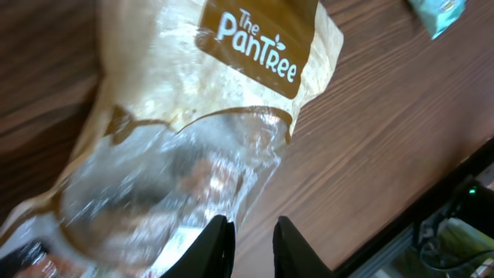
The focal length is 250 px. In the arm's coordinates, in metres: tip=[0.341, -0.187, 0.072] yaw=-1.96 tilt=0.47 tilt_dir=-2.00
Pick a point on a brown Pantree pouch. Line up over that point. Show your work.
Brown Pantree pouch: pixel (218, 65)
Going straight down, the gripper lands at: (201, 159)
Offset right in the picture ≈ 0.010 m
Offset up in the picture ≈ 0.052 m
Picture right, in the arm's axes = (cos(yaw), sin(yaw)) = (cos(-1.96), sin(-1.96)) = (-0.379, -0.925)
Picture up, in the arm's axes = (-sin(yaw), cos(yaw)) = (0.925, -0.379)
Move = offset right × picture right + offset up × picture up = 0.010 × (-0.379, -0.925) + 0.052 × (0.925, -0.379) = (0.044, -0.029) m
Goal = tip + move = (0.341, -0.187) + (0.044, -0.029) = (0.385, -0.216) m
Length of the move = √(0.044² + (-0.029)²) = 0.053 m
Lined up before the move (within 0.02 m)? 0.053 ≥ 0.02, so no
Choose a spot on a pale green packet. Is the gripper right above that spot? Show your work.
Pale green packet: pixel (440, 11)
Going straight down, the gripper lands at: (201, 159)
Offset right in the picture ≈ 0.201 m
Offset up in the picture ≈ 0.075 m
Picture right, in the arm's axes = (cos(yaw), sin(yaw)) = (cos(-1.96), sin(-1.96)) = (-0.379, -0.925)
Picture up, in the arm's axes = (-sin(yaw), cos(yaw)) = (0.925, -0.379)
Move = offset right × picture right + offset up × picture up = 0.201 × (-0.379, -0.925) + 0.075 × (0.925, -0.379) = (-0.007, -0.214) m
Goal = tip + move = (0.341, -0.187) + (-0.007, -0.214) = (0.334, -0.401) m
Length of the move = √((-0.007)² + (-0.214)²) = 0.214 m
Lined up (within 0.02 m)? 0.214 ≥ 0.02, so no
